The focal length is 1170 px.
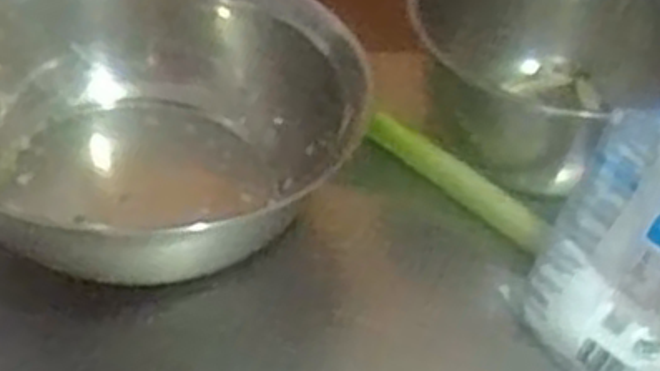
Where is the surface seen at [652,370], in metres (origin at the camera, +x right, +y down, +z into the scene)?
(0.170, 0.097, 0.610)

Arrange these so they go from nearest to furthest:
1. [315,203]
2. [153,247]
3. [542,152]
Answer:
[153,247]
[542,152]
[315,203]

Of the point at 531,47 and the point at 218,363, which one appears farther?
the point at 531,47

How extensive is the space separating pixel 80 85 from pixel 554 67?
0.336 meters

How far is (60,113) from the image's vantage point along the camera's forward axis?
0.745m

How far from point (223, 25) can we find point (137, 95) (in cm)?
8.4

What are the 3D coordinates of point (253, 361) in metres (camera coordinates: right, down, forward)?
(-0.042, 0.098, 0.646)

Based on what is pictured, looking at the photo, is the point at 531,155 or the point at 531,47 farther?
the point at 531,47

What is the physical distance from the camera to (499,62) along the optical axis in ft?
2.817

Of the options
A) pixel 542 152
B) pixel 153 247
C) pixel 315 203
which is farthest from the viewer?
pixel 315 203

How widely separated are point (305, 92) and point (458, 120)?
0.328 feet

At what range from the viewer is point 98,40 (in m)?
0.747

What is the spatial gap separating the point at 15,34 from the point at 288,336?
25.7cm

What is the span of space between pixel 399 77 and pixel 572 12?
13.6 cm

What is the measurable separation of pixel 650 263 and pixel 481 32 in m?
0.310

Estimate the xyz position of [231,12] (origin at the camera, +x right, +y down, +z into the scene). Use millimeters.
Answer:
(-61, -108, 740)

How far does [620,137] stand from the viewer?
0.628m

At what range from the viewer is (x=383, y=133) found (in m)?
0.752

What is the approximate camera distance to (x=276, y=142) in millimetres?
760

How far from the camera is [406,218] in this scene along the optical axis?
0.762m

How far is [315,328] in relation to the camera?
0.673 m

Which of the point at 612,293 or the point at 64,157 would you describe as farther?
the point at 64,157

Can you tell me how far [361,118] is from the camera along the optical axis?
700 millimetres
